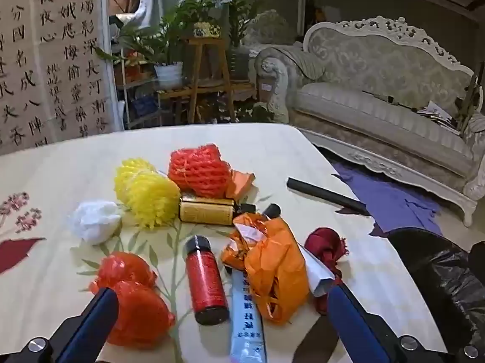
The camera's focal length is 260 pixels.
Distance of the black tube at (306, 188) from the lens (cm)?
28.4 cm.
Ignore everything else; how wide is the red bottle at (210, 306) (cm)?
2.2 cm.
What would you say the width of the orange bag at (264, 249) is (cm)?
3.9 cm.
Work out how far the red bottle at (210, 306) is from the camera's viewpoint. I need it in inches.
6.3 in.
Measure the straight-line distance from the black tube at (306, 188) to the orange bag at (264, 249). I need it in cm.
14.8 cm.
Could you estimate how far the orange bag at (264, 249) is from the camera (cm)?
16.5 cm.
